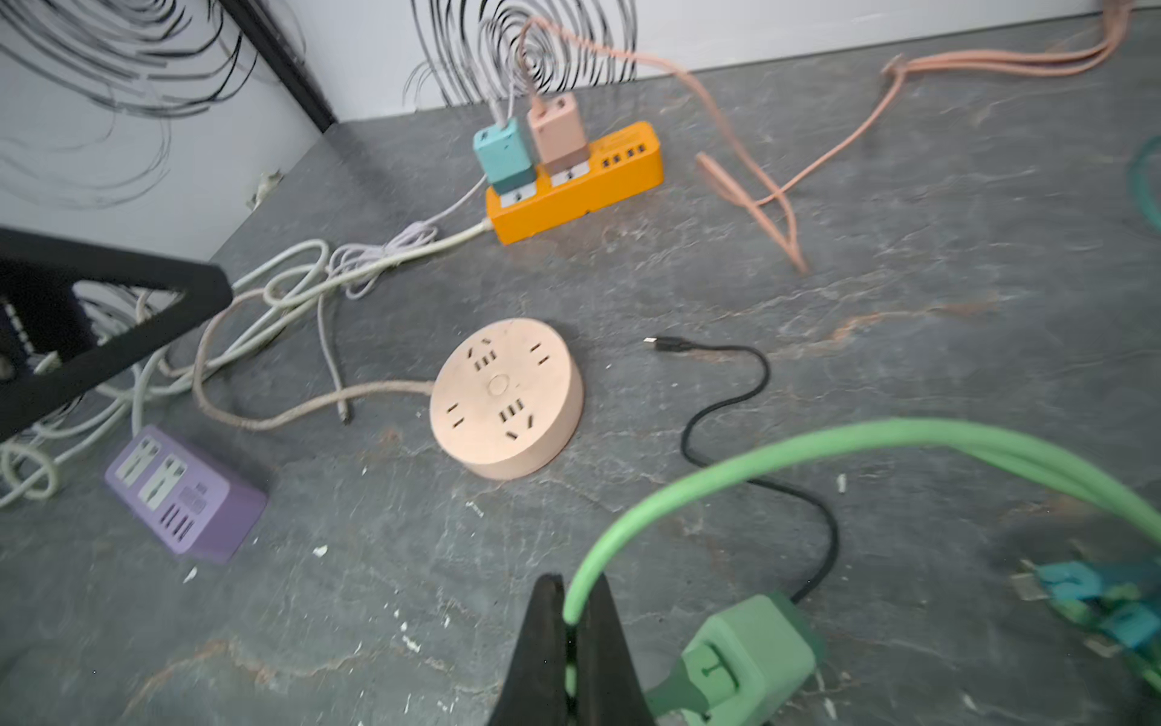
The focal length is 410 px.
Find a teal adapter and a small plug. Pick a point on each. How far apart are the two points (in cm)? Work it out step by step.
Teal adapter: at (497, 142), depth ≈ 33.5 cm
Small plug: at (667, 343), depth ≈ 27.1 cm
Difference in the image plane ≈ 20.1 cm
Depth difference = 33.5 - 27.1 = 6.4 cm
Distance = √(difference in the image plane² + depth difference²) = √(20.1² + 6.4²) = 21.1 cm
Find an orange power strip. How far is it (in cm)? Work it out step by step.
Position in the image: (626, 172)
Edges: (491, 219), (659, 149)
Apparent size = √((659 - 491)² + (219 - 149)²) = 182 px
True size ≈ 15.4 cm
Distance from the camera = focal length · true size / apparent size = 410 · 15.4 / 182 = 34.7 cm
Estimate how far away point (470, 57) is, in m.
0.568
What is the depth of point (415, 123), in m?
0.590
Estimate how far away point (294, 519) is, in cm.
29.6
